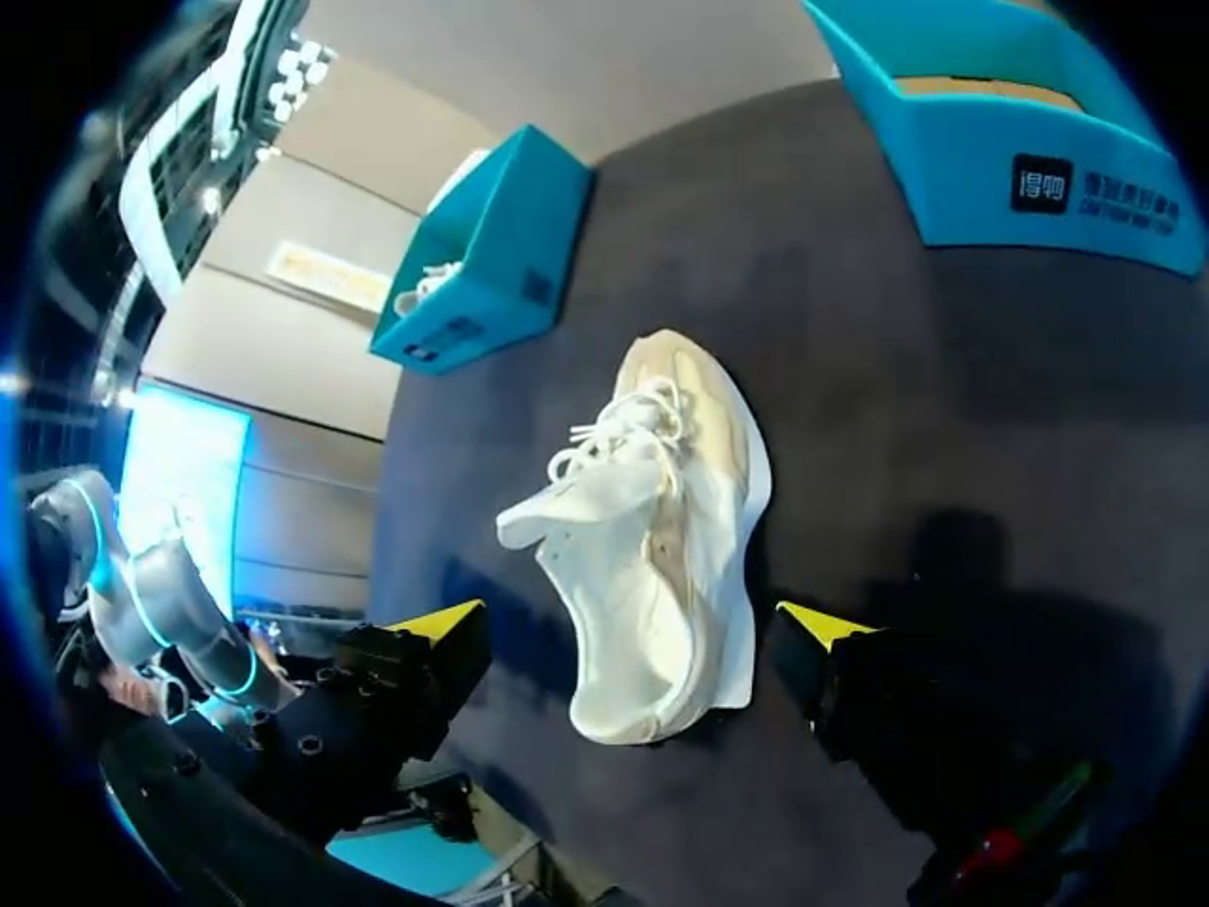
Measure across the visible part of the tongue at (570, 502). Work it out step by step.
Physical size ≈ 8.6 cm
Endpoints: (497, 527), (660, 473)
Size in the image = √((660 − 497)² + (527 − 473)²) = 172 px
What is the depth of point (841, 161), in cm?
26.3
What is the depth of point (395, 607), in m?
0.62
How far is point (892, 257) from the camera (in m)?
0.23
